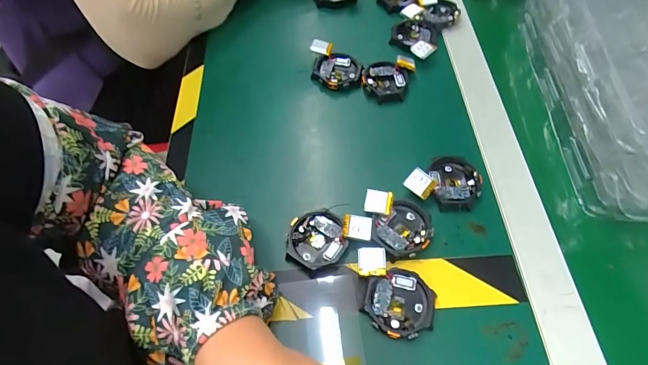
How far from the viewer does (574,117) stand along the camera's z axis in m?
0.364

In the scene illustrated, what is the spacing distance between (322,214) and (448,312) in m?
0.127

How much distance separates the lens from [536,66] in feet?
1.452

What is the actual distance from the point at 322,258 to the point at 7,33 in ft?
1.980

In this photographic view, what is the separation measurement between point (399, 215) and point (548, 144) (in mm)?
215

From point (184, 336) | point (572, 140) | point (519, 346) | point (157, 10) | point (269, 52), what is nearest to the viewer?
point (184, 336)

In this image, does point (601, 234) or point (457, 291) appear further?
point (601, 234)

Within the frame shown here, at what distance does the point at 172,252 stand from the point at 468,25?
0.436 metres

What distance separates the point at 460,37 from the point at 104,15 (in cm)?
40.2

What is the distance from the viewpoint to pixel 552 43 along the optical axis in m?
0.409

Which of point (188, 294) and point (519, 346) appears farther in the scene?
point (519, 346)

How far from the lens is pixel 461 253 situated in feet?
1.008

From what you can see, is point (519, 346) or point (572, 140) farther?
point (572, 140)

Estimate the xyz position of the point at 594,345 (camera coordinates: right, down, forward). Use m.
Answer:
(0.203, 0.122, 0.267)

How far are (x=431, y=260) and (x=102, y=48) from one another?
572mm

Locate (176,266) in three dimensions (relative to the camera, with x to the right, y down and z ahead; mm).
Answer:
(-84, 49, 220)

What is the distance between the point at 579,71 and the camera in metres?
0.360

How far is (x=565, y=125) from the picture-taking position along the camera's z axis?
14.88 inches

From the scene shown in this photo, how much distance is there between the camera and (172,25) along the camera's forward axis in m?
0.431

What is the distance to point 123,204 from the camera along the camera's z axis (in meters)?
0.253

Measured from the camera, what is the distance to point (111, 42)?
1.392 ft

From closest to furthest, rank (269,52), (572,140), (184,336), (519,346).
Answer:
(184,336) < (519,346) < (572,140) < (269,52)

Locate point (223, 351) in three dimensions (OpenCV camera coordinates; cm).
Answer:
(-5.4, 9.1, 20.4)
